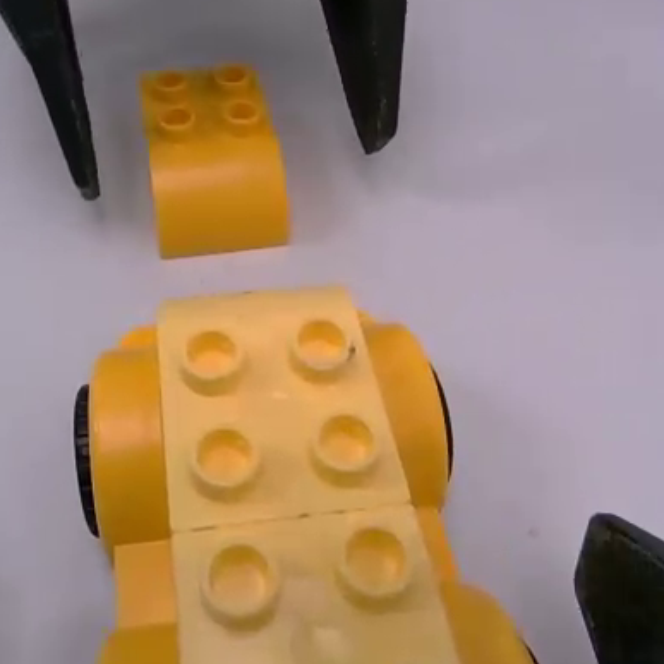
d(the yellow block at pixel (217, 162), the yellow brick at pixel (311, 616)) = 0.11 meters
